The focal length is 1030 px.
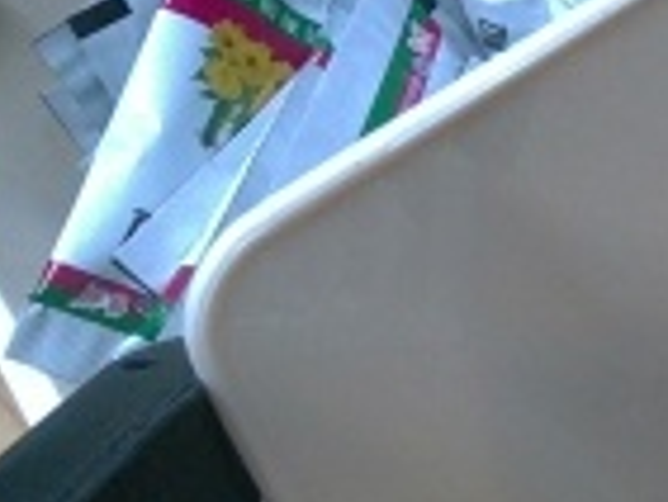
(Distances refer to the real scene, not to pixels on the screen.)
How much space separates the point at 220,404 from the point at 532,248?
0.03 m

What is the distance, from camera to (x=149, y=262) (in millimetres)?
183

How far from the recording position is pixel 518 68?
0.08 m

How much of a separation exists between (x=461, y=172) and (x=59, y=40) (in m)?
0.14

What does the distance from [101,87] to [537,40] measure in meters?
0.13

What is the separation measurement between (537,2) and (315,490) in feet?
0.40

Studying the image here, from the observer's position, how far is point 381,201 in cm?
7.9

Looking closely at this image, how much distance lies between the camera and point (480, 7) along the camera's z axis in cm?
19.2

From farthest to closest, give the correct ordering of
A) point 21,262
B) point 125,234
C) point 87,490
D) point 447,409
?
1. point 21,262
2. point 125,234
3. point 447,409
4. point 87,490

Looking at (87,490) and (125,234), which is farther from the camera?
(125,234)

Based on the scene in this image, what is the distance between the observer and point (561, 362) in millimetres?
96

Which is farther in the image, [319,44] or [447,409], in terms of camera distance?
[319,44]

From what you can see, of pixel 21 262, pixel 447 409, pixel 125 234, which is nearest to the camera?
pixel 447 409

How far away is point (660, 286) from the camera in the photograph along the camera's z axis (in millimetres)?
98

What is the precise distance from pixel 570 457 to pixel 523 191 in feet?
0.12

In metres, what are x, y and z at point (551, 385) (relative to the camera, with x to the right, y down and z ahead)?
(0.021, 0.013, 0.097)

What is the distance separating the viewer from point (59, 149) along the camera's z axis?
0.695 feet

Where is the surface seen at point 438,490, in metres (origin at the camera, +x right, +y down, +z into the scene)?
(0.010, 0.023, 0.097)

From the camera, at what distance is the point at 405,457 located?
0.304 feet

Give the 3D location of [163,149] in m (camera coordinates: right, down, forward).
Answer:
(-0.026, -0.016, 0.181)

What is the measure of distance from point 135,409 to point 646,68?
48 mm

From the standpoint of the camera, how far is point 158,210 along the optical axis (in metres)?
0.18
